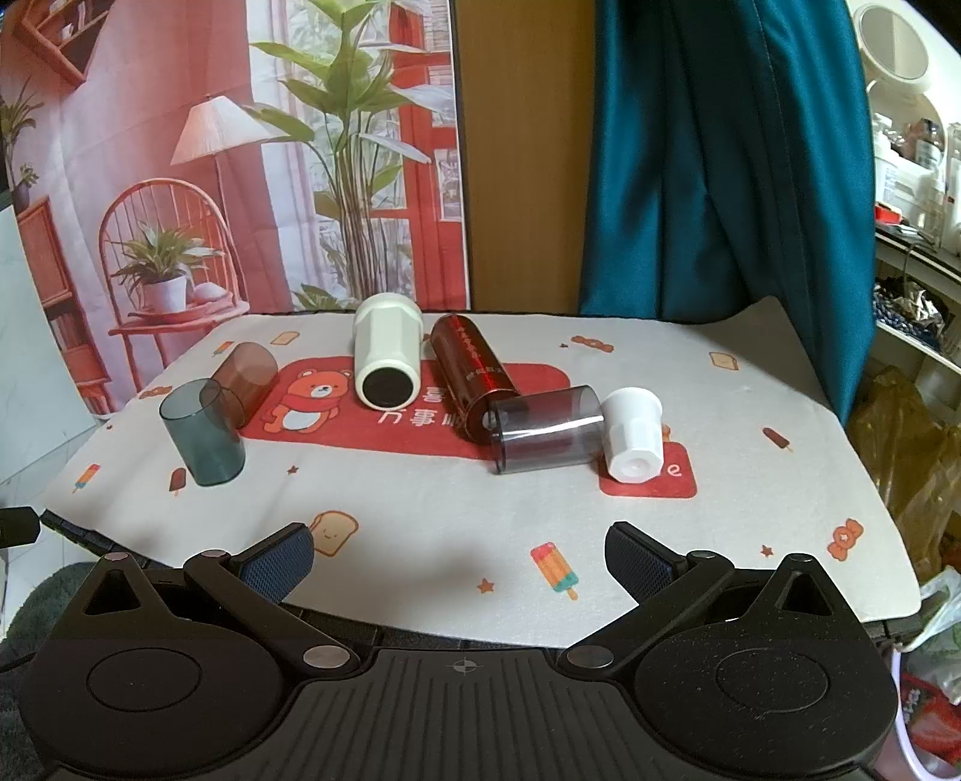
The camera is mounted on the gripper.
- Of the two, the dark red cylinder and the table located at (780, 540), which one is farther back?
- the dark red cylinder
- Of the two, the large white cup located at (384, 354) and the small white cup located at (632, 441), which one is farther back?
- the large white cup
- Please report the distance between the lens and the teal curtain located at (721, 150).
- 38.7cm
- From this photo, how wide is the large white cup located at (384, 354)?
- 7.4cm
